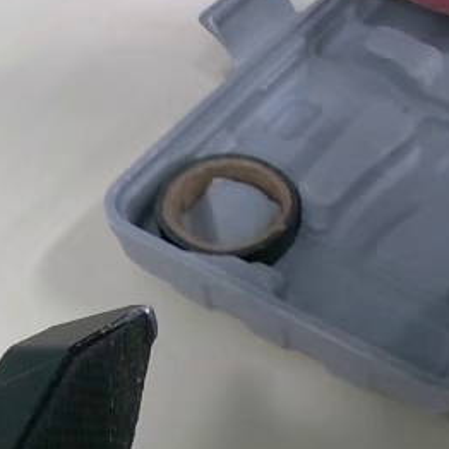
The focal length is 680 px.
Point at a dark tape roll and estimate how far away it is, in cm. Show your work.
Location: (191, 182)
Edge pixels: (160, 193), (300, 217)
Apparent size = √((300 - 160)² + (217 - 193)²) = 142 px
Physical size ≈ 4.3 cm
Distance = focal length · physical size / apparent size = 680 · 4.3 / 142 = 20.6 cm
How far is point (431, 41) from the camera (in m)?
0.273
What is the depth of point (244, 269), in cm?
18.5
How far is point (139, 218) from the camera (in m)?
0.201
